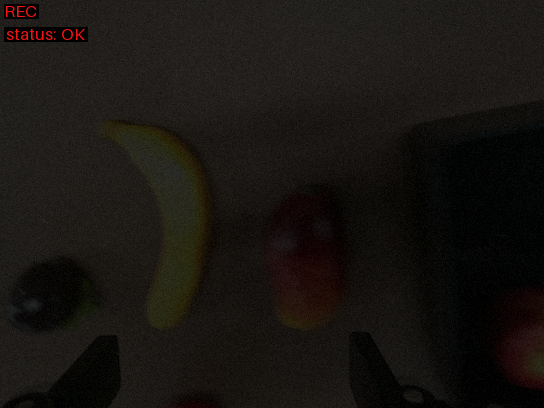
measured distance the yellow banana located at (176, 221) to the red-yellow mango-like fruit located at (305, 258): 10.4 cm.
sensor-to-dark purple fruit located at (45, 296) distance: 32.2 cm.
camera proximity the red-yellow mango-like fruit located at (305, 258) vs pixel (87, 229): The red-yellow mango-like fruit located at (305, 258).
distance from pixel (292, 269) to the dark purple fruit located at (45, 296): 21.0 cm.
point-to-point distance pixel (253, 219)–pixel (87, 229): 15.4 cm.
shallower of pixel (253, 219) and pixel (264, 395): Pixel (253, 219).
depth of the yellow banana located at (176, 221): 30.5 cm.
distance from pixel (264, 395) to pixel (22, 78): 36.9 cm.
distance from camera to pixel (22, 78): 30.8 cm.
